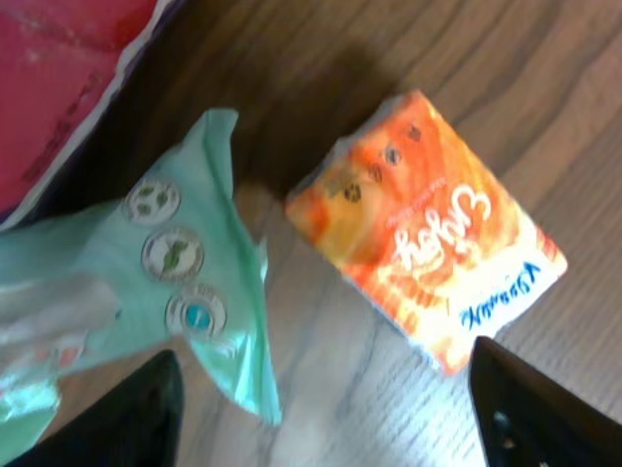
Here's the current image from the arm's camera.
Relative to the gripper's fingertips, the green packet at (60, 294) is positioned 0.061 metres to the left, 0.012 metres up and 0.016 metres forward.
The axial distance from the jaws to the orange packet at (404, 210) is 0.039 metres.
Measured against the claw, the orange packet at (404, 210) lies right.
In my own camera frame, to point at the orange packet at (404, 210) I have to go up.
